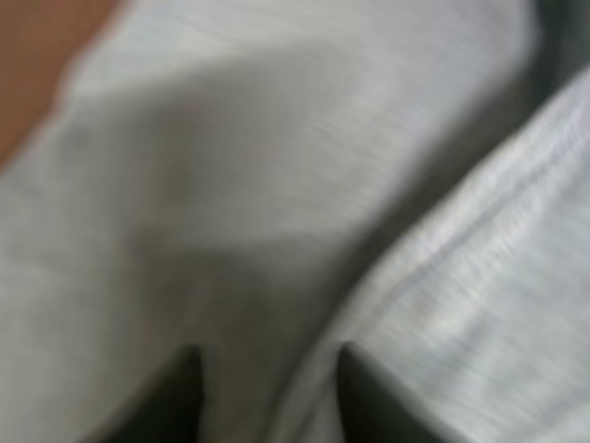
Question: I wonder if pixel (145, 121) is further away from the camera than pixel (455, 276).
Answer: yes

Question: From pixel (127, 92), how far is pixel (280, 70) in m? Answer in a sentence.
Answer: Measured in 3D, the distance from pixel (127, 92) to pixel (280, 70) is 0.071 metres.

Question: What's the distance to pixel (259, 129) from the camera position in m? Answer in a sentence.
Answer: From where the picture was taken, pixel (259, 129) is about 0.162 metres away.

Question: Checking: how far is pixel (504, 62) from pixel (259, 129) in m? Answer in a sentence.
Answer: The Euclidean distance from pixel (504, 62) to pixel (259, 129) measures 0.095 metres.

Question: Estimate how far from the lens pixel (134, 38) is. (Unit: m) Answer in a sentence.
Answer: The z-distance from the camera to pixel (134, 38) is 0.184 metres.

Question: Need depth of pixel (280, 70) from the camera. (Unit: m) Answer in a sentence.
Answer: Pixel (280, 70) is at a depth of 0.167 metres.

Question: What's the distance to pixel (127, 92) from the camera position in m? Answer in a sentence.
Answer: From where the picture was taken, pixel (127, 92) is about 0.177 metres away.

